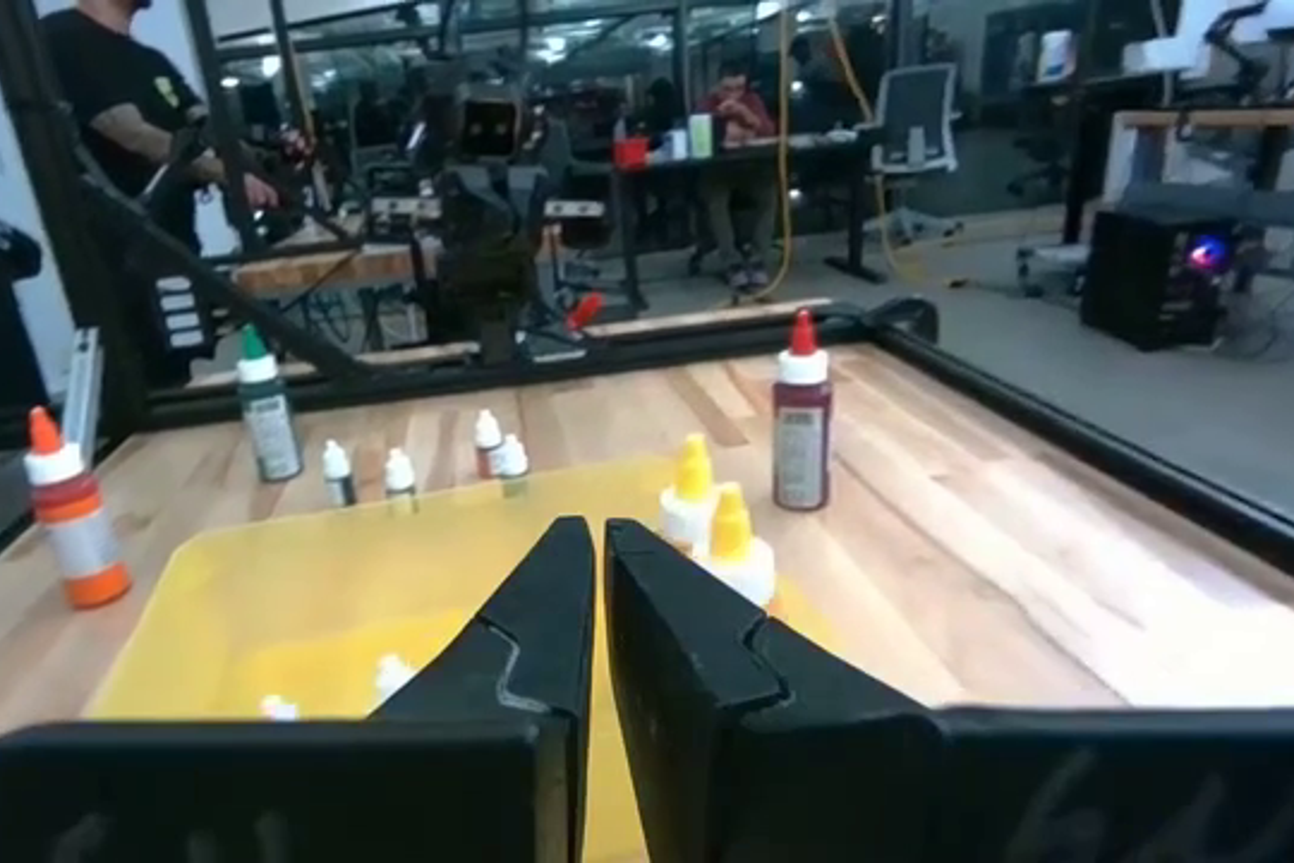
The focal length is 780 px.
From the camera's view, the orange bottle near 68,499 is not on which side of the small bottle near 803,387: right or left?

Right

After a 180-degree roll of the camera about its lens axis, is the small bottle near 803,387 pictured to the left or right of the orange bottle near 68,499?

Left

